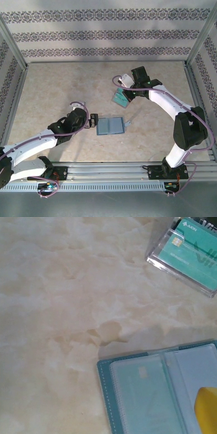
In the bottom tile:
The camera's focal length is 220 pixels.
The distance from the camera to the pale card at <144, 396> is 21.9 centimeters.
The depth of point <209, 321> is 29.1 centimeters.
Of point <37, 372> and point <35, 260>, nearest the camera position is point <37, 372>.
